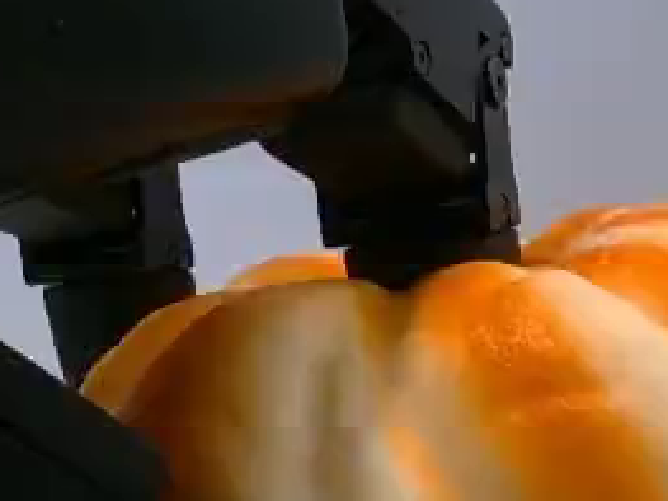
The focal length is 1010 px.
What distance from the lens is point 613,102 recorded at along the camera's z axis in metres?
0.43

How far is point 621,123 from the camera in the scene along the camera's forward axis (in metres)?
0.43

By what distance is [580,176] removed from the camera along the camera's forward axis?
1.469 feet

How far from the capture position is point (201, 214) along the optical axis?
0.51 meters

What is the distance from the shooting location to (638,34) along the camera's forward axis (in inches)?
16.49

